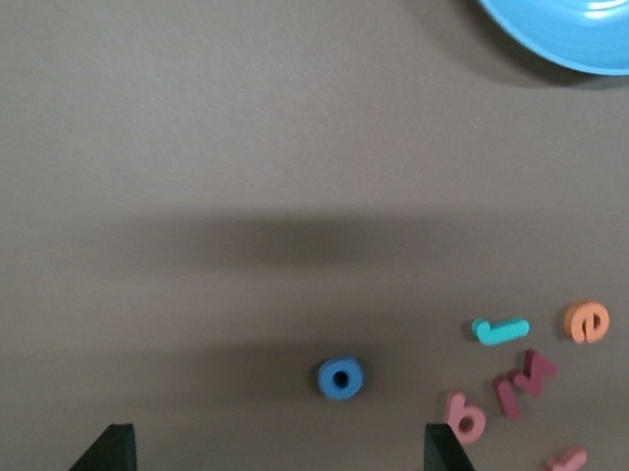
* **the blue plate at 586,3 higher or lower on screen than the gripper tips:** higher
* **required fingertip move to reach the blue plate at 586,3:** 6.3 inches right, 7.3 inches up and 4.6 inches forward
